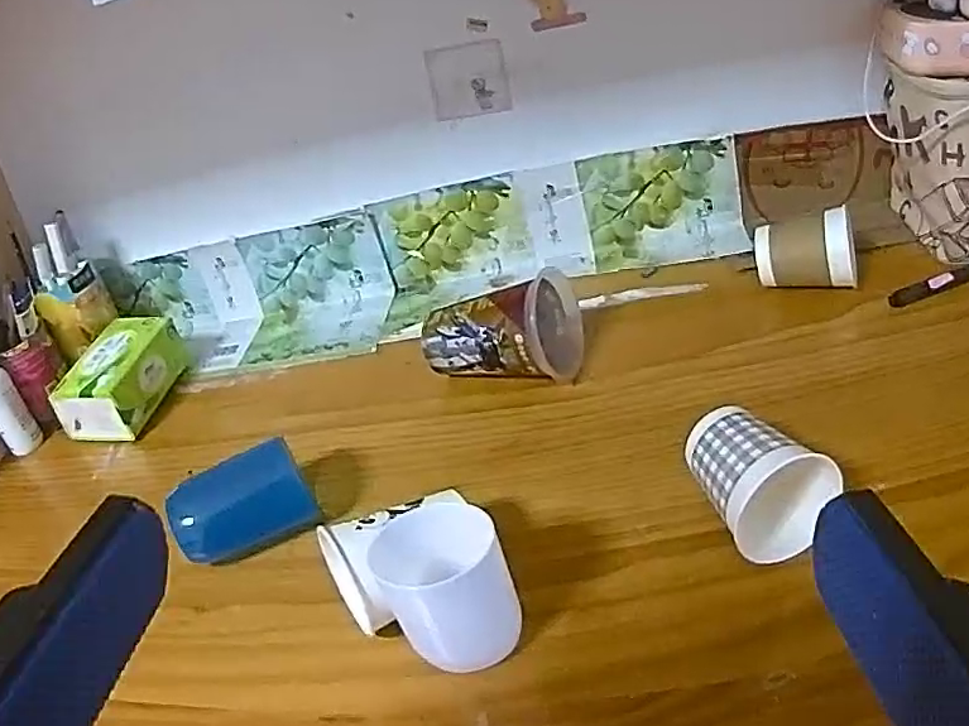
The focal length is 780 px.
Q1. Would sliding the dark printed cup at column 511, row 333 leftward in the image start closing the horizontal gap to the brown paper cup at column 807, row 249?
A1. No.

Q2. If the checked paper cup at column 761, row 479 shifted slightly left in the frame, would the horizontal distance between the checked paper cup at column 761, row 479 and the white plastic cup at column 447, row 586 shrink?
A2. Yes.

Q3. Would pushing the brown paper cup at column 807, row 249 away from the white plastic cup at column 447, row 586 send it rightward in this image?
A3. Yes.

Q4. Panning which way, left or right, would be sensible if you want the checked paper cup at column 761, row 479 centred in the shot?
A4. Right.

